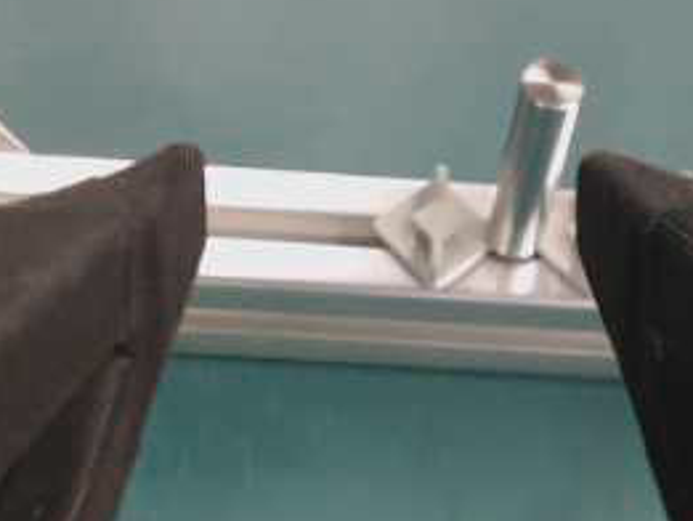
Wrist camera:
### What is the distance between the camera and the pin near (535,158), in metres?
around 0.322 metres

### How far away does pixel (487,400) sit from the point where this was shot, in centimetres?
around 36.4 centimetres

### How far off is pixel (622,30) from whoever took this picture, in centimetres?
around 42.9 centimetres

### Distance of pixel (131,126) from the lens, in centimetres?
around 40.0 centimetres

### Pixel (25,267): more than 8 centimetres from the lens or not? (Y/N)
Y

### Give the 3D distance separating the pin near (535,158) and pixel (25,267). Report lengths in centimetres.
around 22.0 centimetres

